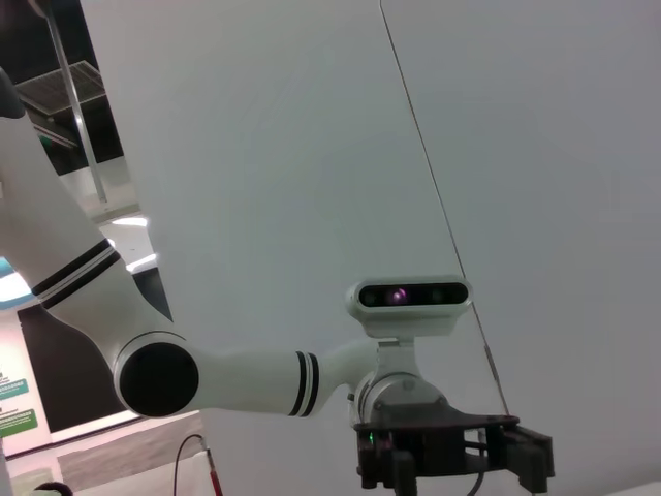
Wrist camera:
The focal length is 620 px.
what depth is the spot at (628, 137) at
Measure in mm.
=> About 762 mm from the camera.
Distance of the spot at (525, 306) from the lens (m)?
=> Close to 0.790 m.
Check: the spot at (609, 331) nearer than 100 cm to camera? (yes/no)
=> yes
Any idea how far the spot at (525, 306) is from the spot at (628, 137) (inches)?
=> Best guess: 9.4 in.
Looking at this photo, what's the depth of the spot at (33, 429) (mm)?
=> 4579 mm from the camera.
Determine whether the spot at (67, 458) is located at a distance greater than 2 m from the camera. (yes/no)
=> yes
